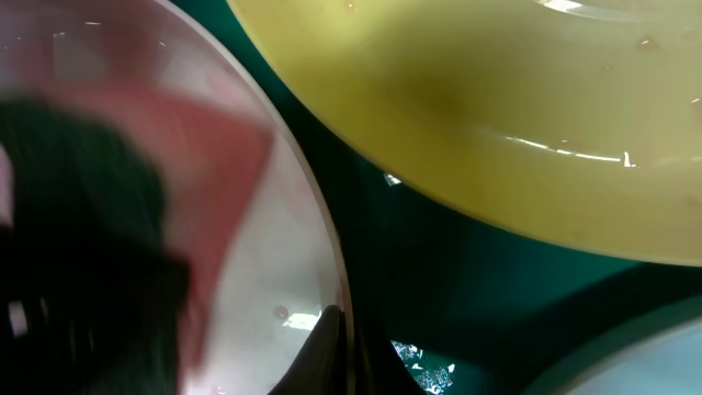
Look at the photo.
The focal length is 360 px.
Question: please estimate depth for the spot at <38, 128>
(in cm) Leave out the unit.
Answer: 11.7

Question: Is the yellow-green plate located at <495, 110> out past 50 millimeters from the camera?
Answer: Yes

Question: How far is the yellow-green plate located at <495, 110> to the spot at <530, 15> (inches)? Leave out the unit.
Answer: 0.8

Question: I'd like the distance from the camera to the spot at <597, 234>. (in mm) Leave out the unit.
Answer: 74

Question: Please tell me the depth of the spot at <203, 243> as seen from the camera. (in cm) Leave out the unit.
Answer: 10.7

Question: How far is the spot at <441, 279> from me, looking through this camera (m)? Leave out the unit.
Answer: 0.095

